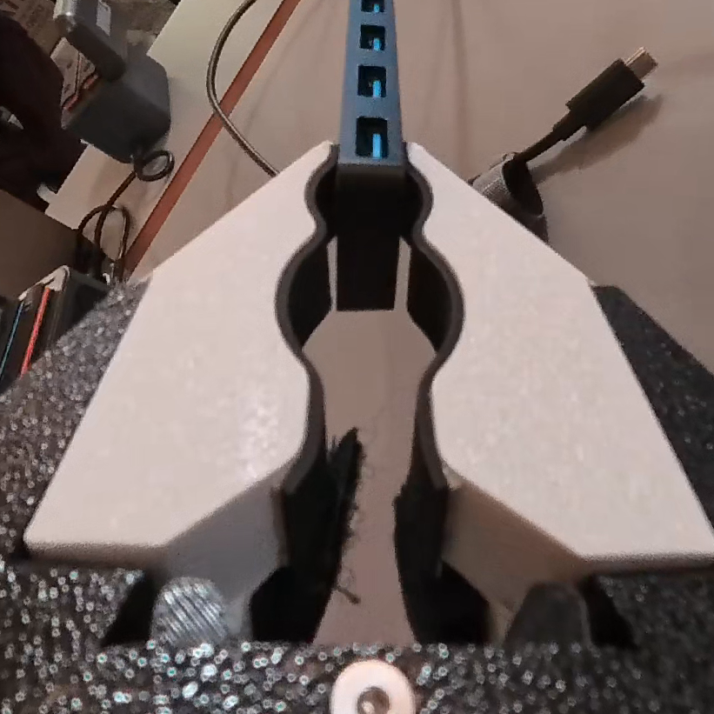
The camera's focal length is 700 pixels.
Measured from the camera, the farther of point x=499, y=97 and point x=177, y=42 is point x=177, y=42.
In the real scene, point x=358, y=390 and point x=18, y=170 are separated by 78.6 inches, point to point.
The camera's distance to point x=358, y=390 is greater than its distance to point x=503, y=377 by 6.4 inches.
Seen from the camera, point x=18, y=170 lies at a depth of 75.3 inches.
